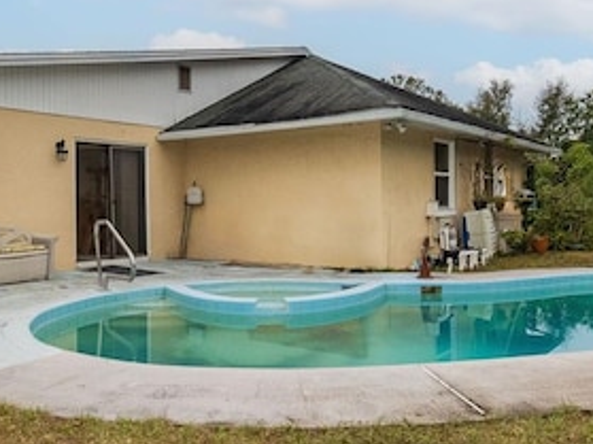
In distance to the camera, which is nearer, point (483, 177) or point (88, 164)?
point (88, 164)

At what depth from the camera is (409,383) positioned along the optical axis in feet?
15.0

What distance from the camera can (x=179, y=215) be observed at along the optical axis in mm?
13727

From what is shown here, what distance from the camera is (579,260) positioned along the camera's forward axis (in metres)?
13.2

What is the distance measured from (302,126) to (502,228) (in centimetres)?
572

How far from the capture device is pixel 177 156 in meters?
13.7

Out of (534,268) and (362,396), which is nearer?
(362,396)

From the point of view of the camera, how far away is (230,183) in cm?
1303

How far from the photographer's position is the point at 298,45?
16234 mm

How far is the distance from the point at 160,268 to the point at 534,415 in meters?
8.79

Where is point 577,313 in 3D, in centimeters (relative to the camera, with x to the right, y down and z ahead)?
(391, 127, 930)

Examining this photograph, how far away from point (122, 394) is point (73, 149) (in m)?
8.18

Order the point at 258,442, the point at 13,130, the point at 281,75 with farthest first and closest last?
the point at 281,75 → the point at 13,130 → the point at 258,442

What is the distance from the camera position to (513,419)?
389 cm

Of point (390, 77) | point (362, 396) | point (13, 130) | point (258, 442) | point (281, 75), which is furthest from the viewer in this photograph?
point (390, 77)

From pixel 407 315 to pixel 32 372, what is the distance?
17.2 ft

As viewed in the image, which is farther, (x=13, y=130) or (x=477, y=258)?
(x=477, y=258)

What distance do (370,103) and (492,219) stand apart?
4.47m

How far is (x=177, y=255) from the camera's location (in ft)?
44.9

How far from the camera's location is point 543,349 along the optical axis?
7138 millimetres

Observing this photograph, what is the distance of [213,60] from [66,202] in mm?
4745

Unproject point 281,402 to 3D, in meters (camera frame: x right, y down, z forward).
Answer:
(-0.10, 1.16, 4.22)

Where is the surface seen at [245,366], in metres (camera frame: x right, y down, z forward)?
(-0.49, 1.36, 6.17)
